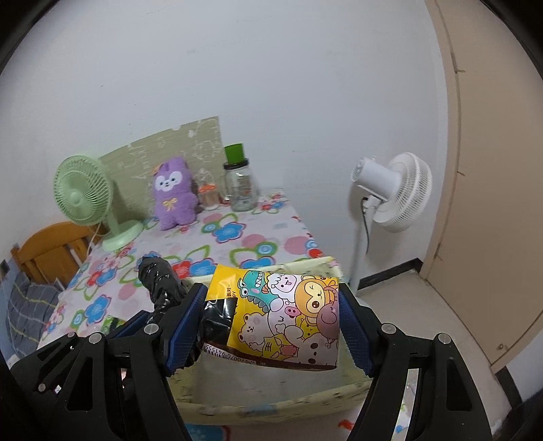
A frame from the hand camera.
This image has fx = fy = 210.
> If you measured straight from pixel (293, 214) to pixel (116, 196) with a ruler, what would you get?
25.5 in
> depth from camera for pixel (293, 214)
21.1 in
> Taking depth into account, what's the distance between pixel (172, 265) and pixel (303, 364)?
16.3 in
> Camera-to-pixel (277, 238) range?
18.0 in
> Looking at this photo, what's the depth of pixel (303, 364)?
3.2 in
> Tell me the distance between pixel (277, 238) and pixel (122, 312).
14.4 in
> So how far away from us is pixel (122, 312) in this picture?
12.3 in
